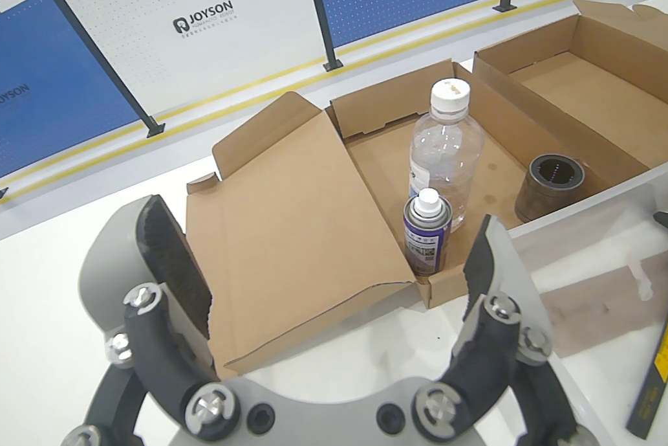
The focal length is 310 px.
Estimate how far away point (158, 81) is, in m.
2.21
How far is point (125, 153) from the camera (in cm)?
230.3
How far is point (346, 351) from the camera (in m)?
0.32
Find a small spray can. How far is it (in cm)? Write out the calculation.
Location: (427, 232)
Opposite edges: (404, 232), (450, 232)
Size in the image = 450 - 404 = 46 px
Actual size: about 4.2 cm
Distance = focal length * actual size / size in the image = 310 * 4.2 / 46 = 28.3 cm
